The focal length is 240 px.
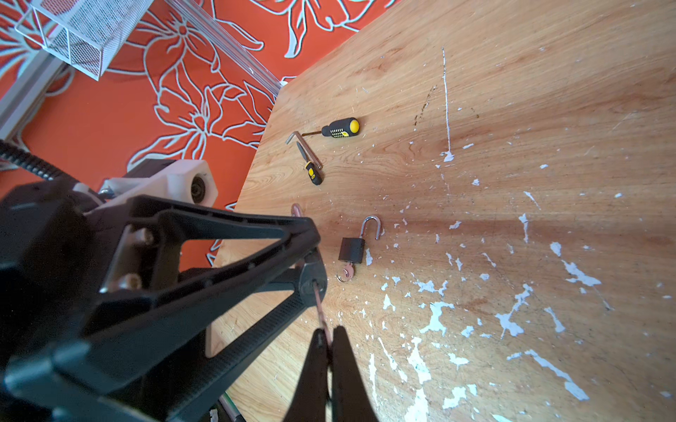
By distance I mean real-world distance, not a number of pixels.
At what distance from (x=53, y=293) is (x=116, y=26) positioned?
0.658m

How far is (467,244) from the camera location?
217mm

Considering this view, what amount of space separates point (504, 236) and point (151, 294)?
0.239 m

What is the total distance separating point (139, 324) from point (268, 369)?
32.7cm

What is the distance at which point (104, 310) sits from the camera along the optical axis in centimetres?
6.6

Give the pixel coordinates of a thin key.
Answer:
(320,311)

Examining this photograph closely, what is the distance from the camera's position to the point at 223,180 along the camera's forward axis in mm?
695

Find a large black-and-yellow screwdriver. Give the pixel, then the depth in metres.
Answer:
(340, 127), 0.393 metres

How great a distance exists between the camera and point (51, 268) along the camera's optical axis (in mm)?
68

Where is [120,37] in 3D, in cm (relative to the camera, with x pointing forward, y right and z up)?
(48.3, -43.0, 31.9)

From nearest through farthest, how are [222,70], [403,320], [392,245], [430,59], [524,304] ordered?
[524,304], [403,320], [392,245], [430,59], [222,70]

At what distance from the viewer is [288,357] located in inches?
12.32

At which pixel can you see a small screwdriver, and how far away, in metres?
(313, 173), 0.417 metres

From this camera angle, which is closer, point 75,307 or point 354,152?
point 75,307

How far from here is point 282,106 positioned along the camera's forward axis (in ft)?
2.295

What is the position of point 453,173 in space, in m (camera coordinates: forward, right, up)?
(0.253, 0.131, 0.031)

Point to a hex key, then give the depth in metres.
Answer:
(306,146), 0.497 metres

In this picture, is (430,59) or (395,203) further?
(430,59)

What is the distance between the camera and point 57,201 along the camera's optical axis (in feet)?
0.253

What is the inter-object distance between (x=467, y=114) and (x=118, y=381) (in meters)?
0.327

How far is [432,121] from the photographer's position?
0.981 ft
